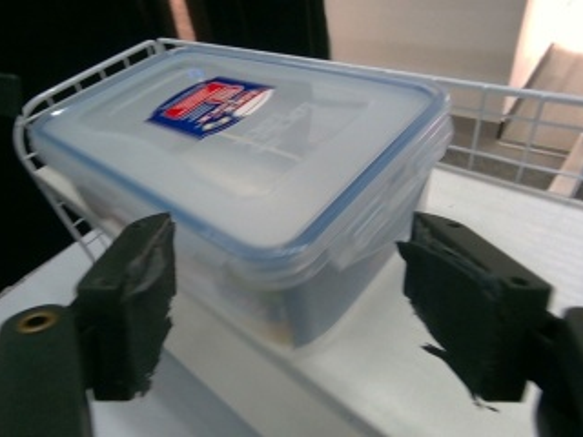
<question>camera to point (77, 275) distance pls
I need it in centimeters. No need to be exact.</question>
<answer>49 cm.</answer>
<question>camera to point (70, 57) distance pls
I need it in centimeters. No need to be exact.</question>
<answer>107 cm.</answer>
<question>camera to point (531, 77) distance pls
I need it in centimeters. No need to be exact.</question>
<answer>180 cm.</answer>
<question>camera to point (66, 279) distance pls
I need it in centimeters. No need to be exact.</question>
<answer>49 cm.</answer>
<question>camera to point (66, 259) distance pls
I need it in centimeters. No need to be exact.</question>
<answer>52 cm.</answer>
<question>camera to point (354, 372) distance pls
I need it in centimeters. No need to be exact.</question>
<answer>15 cm.</answer>
